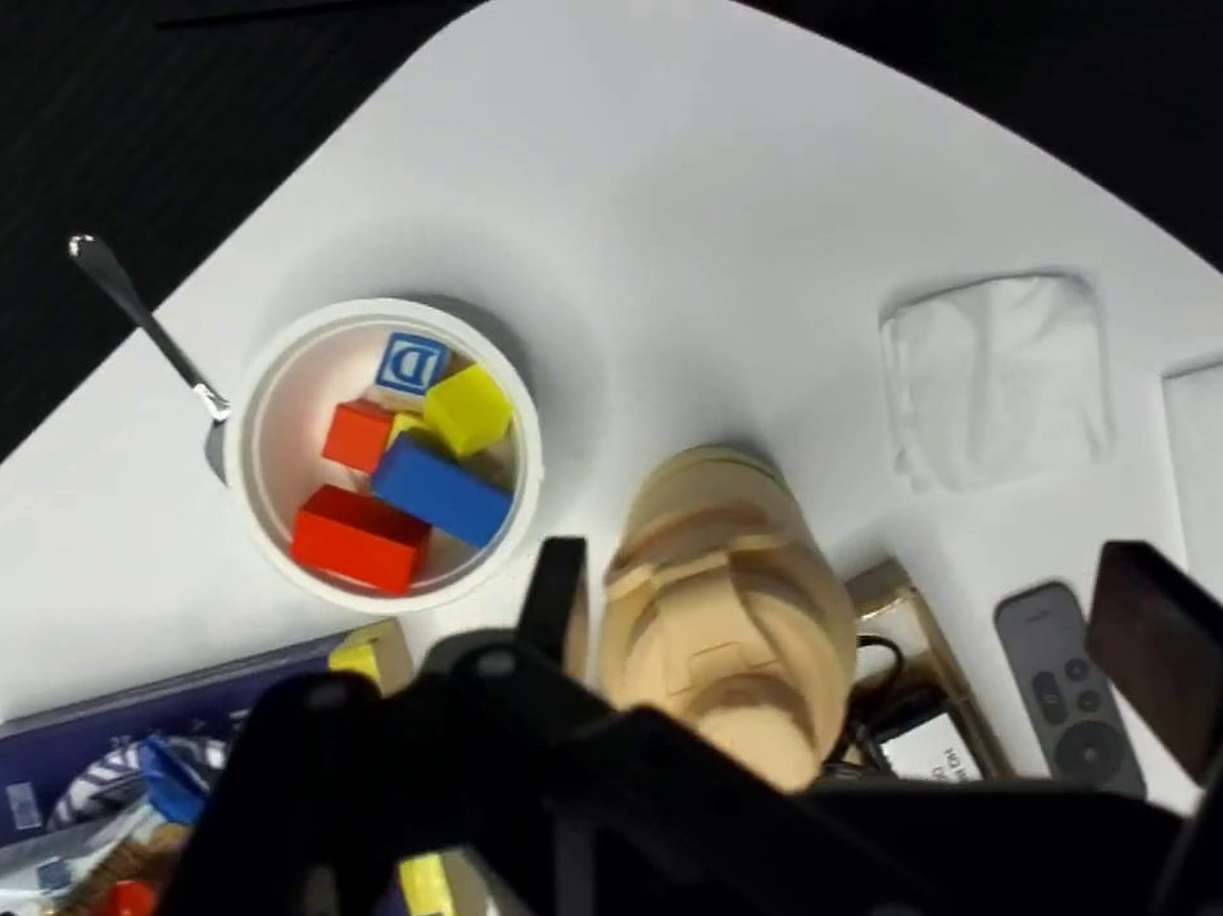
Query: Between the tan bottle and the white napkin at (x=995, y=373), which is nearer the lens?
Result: The tan bottle.
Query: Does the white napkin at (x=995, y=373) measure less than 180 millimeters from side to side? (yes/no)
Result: Yes.
